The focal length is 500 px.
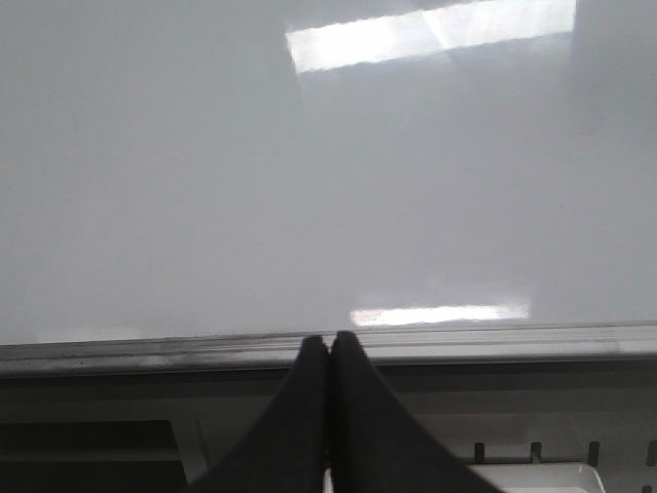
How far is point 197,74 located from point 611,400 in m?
0.347

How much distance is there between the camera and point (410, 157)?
1.016 ft

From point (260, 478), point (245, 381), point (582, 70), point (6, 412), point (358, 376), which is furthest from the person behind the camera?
point (6, 412)

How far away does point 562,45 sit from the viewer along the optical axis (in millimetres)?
296

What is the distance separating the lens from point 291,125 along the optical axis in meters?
0.319

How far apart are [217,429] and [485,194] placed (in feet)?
0.862

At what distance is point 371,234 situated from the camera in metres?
0.313

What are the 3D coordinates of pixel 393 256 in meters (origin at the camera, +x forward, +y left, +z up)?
(0.311, -0.038, -0.013)

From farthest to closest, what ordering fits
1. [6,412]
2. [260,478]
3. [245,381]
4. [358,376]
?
[6,412], [245,381], [358,376], [260,478]

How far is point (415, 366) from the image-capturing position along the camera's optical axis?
0.301 meters

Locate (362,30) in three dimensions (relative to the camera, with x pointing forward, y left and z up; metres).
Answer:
(0.306, -0.018, 0.124)

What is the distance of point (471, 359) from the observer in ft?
0.966

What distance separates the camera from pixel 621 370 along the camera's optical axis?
11.46 inches

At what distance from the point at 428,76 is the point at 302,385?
257mm

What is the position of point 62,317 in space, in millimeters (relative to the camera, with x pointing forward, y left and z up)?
(343, 183, -56)

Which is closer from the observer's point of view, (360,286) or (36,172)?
(360,286)

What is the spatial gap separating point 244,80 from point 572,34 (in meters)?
0.198

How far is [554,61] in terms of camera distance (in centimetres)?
29.7

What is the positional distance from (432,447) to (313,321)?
0.812 ft

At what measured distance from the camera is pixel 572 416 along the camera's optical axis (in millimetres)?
351

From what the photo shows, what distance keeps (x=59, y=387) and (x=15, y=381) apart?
0.093 feet

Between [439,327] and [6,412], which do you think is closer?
[439,327]

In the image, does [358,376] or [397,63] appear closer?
[358,376]
